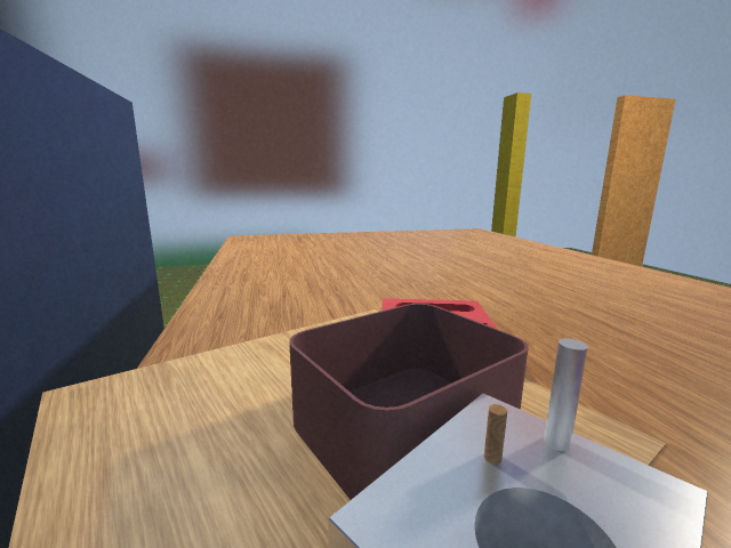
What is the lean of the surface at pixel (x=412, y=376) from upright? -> 90°
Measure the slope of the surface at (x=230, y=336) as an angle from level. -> 0°
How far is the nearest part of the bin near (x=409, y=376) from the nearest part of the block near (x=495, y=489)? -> 0.6 centimeters
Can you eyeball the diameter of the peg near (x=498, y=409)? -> 0.9 centimeters
